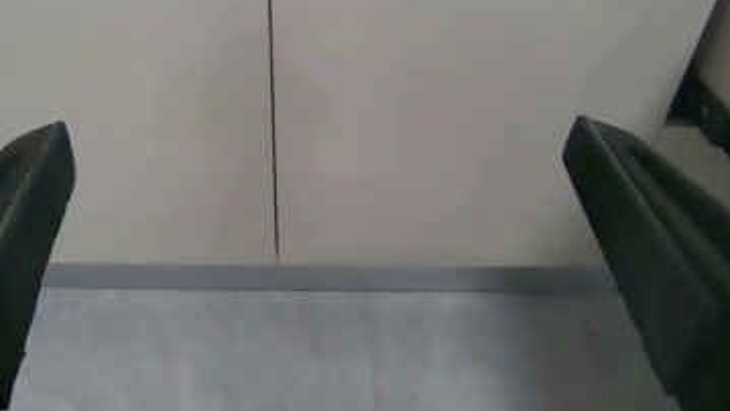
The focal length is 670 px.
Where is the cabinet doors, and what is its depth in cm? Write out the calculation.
Pixel: (277, 3)
Edges: (273, 32), (700, 32)
Size in the image = 700 - 273 = 427 px
True size ≈ 40.5 cm
Distance = focal length × true size / size in the image = 670 × 40.5 / 427 = 63.5 cm
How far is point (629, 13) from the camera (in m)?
0.622
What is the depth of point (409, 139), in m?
0.727
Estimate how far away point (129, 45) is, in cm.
65.6
